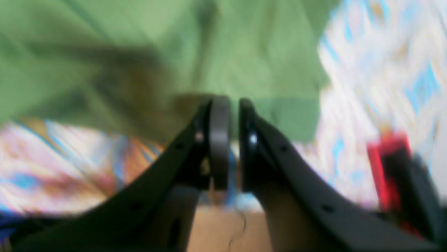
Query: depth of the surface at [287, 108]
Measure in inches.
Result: approximately 6.1 inches
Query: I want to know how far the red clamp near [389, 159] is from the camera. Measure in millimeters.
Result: approximately 163 millimeters
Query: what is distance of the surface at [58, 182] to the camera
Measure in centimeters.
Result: approximately 15.3 centimeters
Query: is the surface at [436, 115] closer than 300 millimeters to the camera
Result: yes
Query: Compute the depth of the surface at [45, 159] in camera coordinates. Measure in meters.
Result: approximately 0.148 meters
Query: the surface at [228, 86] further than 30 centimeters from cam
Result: no
